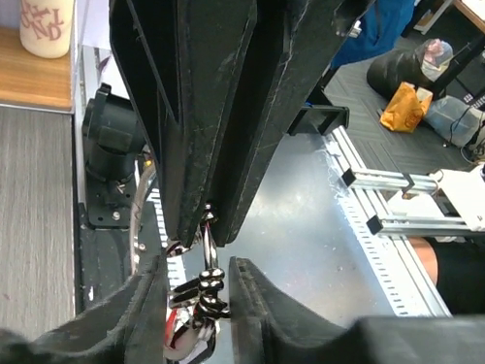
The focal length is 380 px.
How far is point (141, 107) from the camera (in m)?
0.130
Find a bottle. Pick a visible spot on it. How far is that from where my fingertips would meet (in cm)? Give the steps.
Where the fingertips would meet: at (199, 262), depth ≈ 14.9 cm
Bottle: at (47, 0), depth ≈ 56.2 cm
Forward = object depth - fingertip depth = 56.2 - 14.9 = 41.3 cm
Right of the fingertips ≈ -23.7 cm
Down from the fingertips ≈ -33.9 cm
Total distance = sqrt(forward^2 + right^2 + down^2) = sqrt(41.3^2 + (-23.7)^2 + (-33.9)^2) = 58.5 cm
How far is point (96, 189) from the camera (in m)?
0.517
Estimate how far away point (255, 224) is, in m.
0.594
